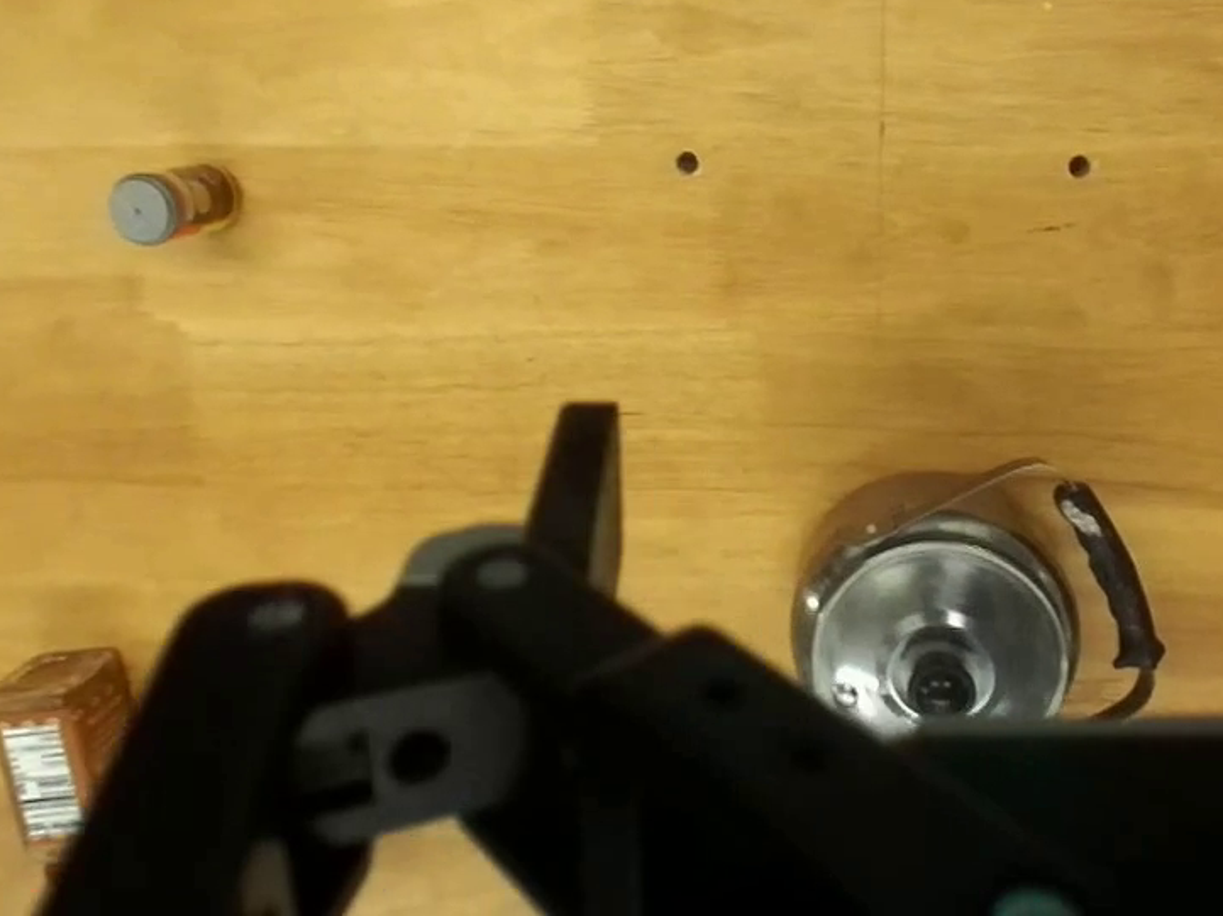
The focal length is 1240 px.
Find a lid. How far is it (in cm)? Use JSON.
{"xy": [942, 625], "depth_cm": 45.7}
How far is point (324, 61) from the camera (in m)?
0.518
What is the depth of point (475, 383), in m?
0.541
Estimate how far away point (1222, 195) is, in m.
0.497
